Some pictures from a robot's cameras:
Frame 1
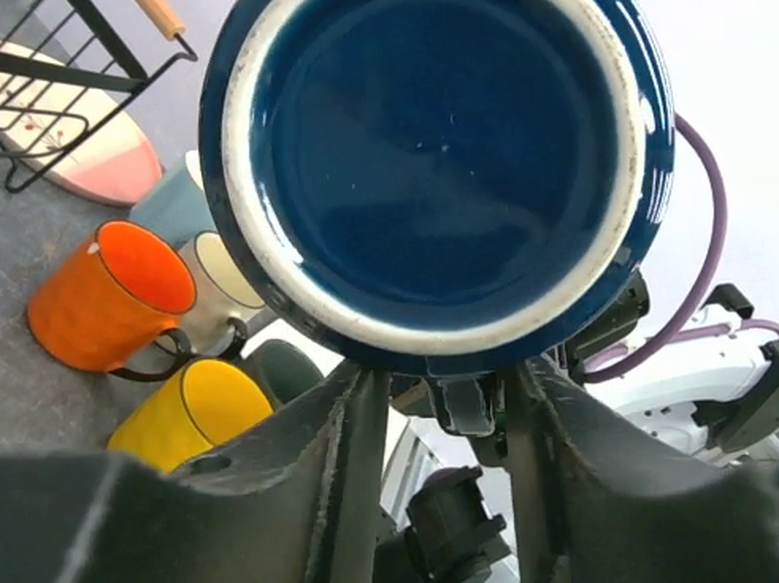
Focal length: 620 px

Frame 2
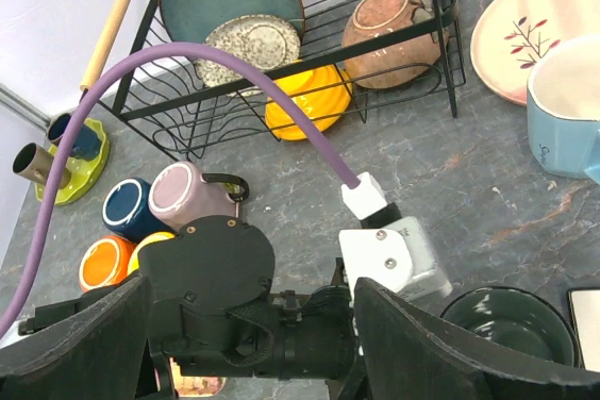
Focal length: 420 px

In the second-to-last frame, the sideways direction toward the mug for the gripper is left.
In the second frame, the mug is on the right.
